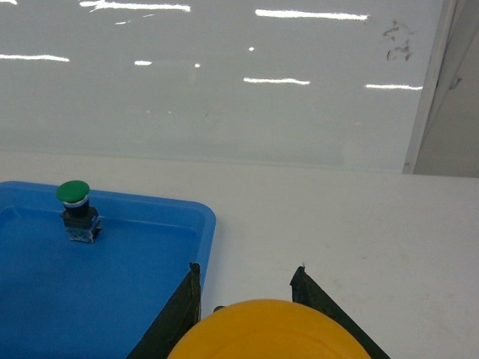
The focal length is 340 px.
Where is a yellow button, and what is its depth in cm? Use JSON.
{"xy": [272, 354], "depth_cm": 6.3}
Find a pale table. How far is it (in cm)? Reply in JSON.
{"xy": [344, 240], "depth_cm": 46.2}
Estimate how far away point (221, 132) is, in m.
0.594
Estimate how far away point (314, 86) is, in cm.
55.6
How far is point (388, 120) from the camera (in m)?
0.574
